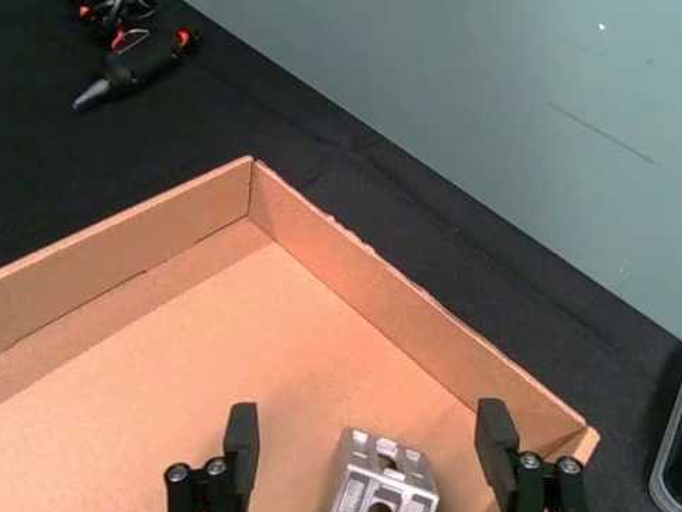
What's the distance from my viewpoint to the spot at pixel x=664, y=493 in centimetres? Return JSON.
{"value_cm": 24.0}
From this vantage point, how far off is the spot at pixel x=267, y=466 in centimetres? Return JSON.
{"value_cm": 21.9}
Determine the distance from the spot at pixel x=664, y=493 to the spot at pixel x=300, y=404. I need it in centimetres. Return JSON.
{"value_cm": 15.8}
